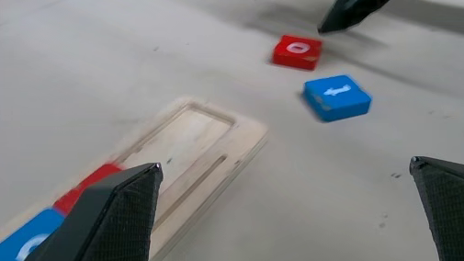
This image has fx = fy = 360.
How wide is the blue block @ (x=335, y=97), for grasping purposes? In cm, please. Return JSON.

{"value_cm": 3.3}

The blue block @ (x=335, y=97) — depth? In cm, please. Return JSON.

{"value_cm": 21.0}

